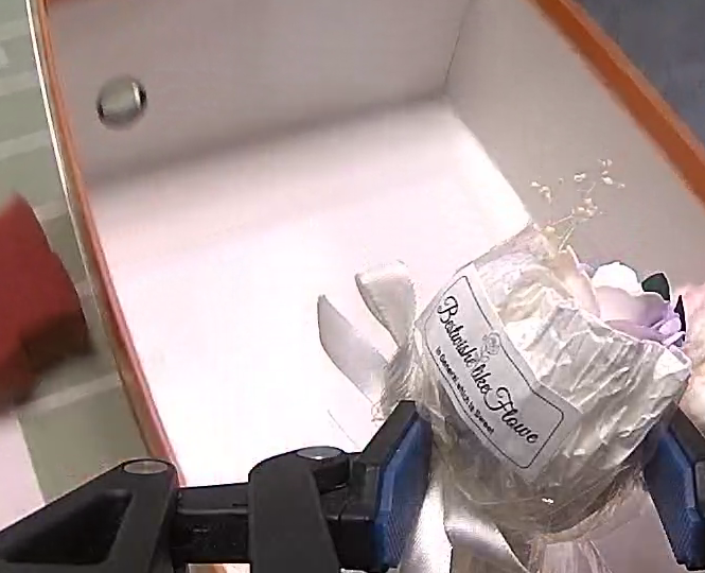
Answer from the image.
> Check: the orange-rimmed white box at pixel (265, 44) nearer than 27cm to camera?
No.
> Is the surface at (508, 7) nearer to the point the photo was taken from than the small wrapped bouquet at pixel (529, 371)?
No.
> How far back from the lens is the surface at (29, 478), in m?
0.285m.
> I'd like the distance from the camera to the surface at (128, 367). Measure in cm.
20.6cm.
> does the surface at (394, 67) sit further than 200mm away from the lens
Yes.
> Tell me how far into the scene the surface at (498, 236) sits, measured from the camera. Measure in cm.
37.9cm.
